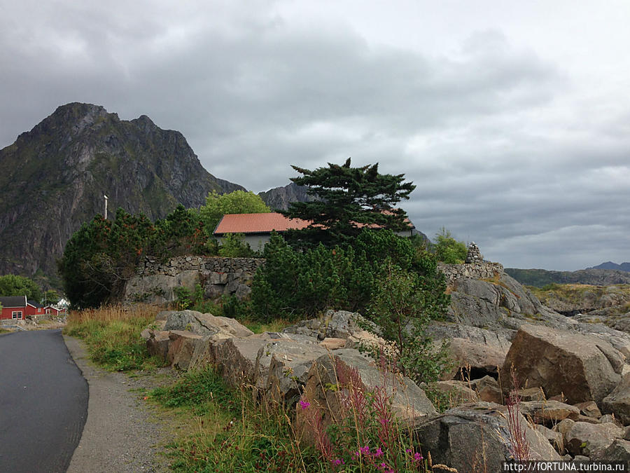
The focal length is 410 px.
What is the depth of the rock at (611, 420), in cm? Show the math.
Edge pixels: (599, 419), (625, 425)
Physical size ≈ 37.1 cm
Size in the image = √((625 - 599)² + (425 - 419)²) = 27 px
Depth = focal length × physical size / size in the image = 410 × 37.1 / 27 = 563.4 cm
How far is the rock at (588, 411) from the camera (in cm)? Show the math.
Edge pixels: (574, 405), (602, 414)
Physical size ≈ 43.6 cm
Size in the image = √((602 - 574)² + (414 - 405)²) = 29 px
Depth = focal length × physical size / size in the image = 410 × 43.6 / 29 = 616.4 cm
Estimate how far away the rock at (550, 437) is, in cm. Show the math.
Edge pixels: (535, 424), (563, 454)
Physical size ≈ 39.9 cm
Size in the image = √((563 - 535)² + (454 - 424)²) = 41 px
Depth = focal length × physical size / size in the image = 410 × 39.9 / 41 = 399.0 cm
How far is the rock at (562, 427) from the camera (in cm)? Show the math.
Edge pixels: (570, 419), (557, 432)
Physical size ≈ 20.9 cm
Size in the image = √((570 - 557)² + (432 - 419)²) = 18 px
Depth = focal length × physical size / size in the image = 410 × 20.9 / 18 = 476.1 cm
